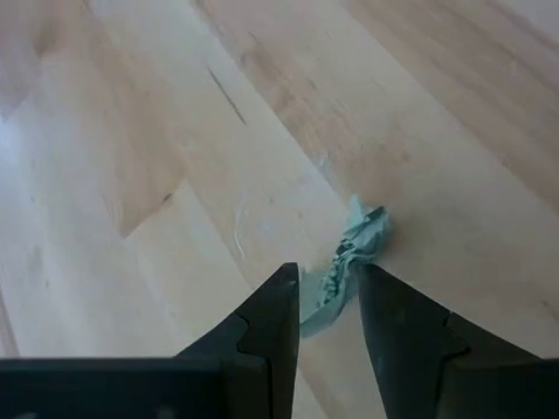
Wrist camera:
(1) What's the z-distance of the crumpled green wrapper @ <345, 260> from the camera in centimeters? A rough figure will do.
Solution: 12 cm.
